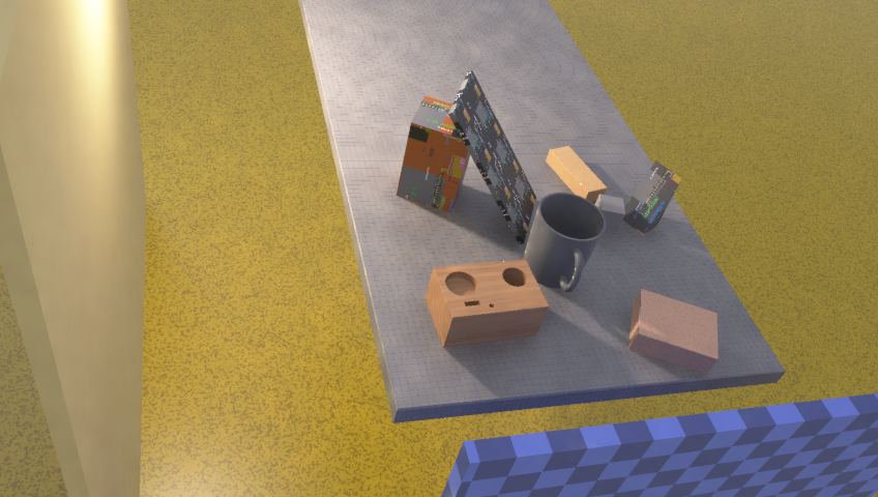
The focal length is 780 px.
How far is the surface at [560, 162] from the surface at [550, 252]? 26 centimetres.
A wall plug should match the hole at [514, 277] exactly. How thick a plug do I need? 3 centimetres.
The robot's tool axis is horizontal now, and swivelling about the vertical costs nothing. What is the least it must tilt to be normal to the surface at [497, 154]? 39 degrees.
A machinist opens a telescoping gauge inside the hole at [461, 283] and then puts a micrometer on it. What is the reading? 4 centimetres.
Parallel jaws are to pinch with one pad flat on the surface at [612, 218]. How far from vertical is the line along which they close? 90 degrees.
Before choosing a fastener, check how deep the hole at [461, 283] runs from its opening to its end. 1 centimetre.
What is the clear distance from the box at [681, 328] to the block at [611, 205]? 15 centimetres.
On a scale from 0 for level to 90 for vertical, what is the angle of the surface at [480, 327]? 90 degrees.
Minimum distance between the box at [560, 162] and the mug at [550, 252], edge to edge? 12 centimetres.
